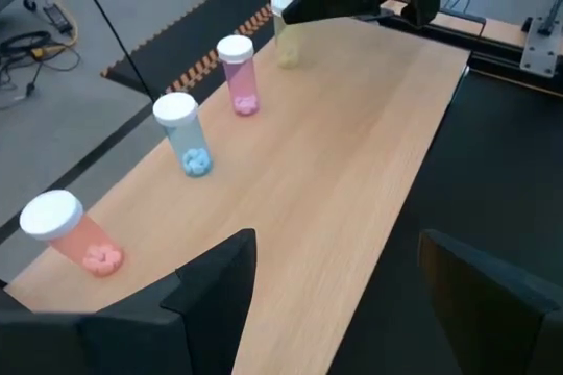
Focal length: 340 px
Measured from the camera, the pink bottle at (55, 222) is 162 millimeters away.
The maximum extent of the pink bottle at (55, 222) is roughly 61 millimeters.
